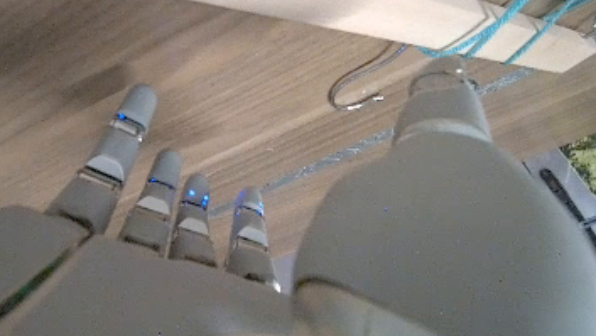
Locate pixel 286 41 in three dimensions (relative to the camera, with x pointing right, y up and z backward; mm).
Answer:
(-7, 61, -195)

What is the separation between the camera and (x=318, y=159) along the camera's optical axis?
0.330 m

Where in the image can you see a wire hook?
(353, 107)

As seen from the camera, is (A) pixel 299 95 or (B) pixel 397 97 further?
(B) pixel 397 97

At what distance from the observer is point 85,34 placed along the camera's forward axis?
0.471 feet

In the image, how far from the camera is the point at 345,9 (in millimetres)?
167

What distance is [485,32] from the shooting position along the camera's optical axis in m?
0.229

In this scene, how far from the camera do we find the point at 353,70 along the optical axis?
239 millimetres

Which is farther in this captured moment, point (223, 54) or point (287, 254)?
point (287, 254)

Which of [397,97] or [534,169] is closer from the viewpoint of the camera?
[397,97]

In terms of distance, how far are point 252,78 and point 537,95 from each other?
0.293 meters

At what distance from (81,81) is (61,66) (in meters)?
0.013

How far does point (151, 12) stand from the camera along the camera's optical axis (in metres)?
0.148

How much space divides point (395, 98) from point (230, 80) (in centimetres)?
13.6

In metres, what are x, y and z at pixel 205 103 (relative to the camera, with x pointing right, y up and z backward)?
(-0.055, 0.035, -0.212)

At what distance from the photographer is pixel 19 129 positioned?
17.3 cm

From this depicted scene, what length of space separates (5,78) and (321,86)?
0.171 metres

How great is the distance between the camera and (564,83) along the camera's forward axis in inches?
14.82
